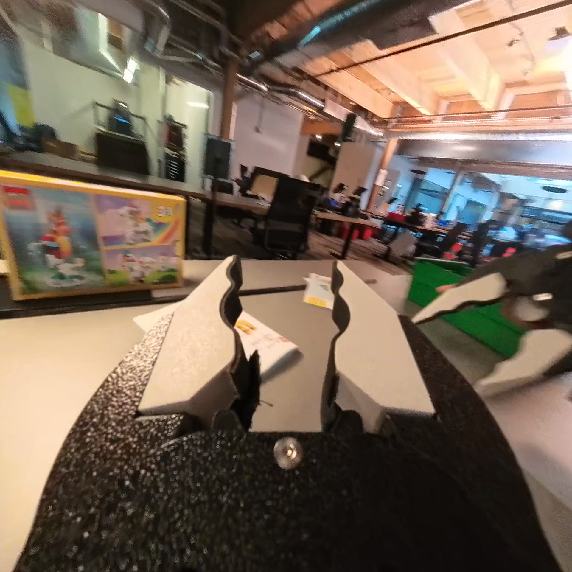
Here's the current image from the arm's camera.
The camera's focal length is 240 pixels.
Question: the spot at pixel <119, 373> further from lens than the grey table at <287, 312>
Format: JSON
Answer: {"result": false}

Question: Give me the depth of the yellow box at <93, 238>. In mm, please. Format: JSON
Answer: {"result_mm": 305}

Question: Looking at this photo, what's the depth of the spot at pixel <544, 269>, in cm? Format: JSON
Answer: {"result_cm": 22.4}

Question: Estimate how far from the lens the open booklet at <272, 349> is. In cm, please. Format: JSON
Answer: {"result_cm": 28.8}

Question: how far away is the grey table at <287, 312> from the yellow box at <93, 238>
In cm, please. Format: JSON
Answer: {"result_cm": 28.8}

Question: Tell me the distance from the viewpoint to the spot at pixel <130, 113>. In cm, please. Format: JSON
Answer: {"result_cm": 478.5}

